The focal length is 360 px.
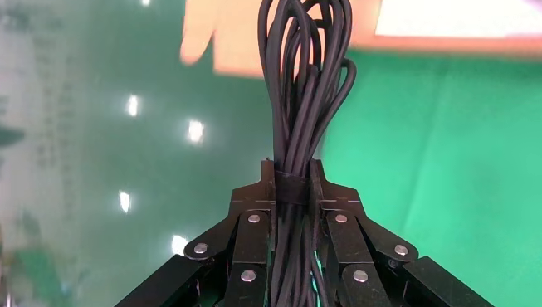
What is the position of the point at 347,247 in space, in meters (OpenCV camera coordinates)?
(0.022, 0.028, 0.105)

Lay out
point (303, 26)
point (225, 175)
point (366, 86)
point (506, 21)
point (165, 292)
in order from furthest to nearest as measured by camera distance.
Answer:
point (225, 175)
point (366, 86)
point (506, 21)
point (303, 26)
point (165, 292)

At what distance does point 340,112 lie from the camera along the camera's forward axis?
38.0cm

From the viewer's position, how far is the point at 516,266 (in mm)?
289

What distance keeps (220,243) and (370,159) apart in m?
0.279

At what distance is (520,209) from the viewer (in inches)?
11.19

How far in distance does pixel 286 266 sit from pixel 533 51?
252mm

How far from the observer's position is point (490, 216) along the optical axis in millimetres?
299

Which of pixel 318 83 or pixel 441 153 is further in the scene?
pixel 441 153

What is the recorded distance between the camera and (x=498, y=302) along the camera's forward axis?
30.0cm

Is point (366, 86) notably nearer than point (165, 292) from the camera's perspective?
No

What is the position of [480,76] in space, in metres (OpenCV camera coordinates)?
(0.172, -0.063, 0.295)

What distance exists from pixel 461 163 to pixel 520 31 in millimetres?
109

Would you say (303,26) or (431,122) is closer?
(303,26)

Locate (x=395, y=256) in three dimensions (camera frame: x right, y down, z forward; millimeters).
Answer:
(36, 30, 104)

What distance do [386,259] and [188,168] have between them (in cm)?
50.2

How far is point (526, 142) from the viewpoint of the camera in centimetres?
27.8

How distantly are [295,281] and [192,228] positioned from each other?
1.525ft

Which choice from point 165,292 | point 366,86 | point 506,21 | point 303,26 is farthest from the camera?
point 366,86

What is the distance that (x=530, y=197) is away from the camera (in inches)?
11.00

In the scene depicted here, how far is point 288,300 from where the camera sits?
0.156 m

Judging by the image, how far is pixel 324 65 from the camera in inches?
5.87
